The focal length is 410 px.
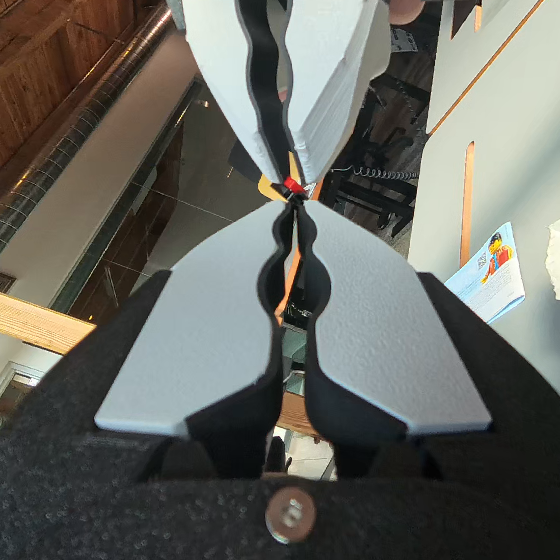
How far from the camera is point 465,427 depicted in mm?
65

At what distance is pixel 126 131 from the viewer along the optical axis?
4.619 metres

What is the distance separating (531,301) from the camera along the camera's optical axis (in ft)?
1.275

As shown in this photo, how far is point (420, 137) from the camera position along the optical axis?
3.191 m

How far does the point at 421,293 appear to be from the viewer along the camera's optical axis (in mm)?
89

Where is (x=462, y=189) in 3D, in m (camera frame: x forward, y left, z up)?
(0.600, -0.280, 0.142)

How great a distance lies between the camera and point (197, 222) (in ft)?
14.713

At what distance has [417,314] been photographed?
0.084m

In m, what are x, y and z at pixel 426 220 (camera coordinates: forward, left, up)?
(0.697, -0.258, 0.110)

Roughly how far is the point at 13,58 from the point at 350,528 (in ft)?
13.070

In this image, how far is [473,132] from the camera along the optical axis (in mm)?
630

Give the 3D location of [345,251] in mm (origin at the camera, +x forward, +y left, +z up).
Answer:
(101, -17, 8)

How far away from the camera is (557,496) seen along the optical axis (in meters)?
0.057
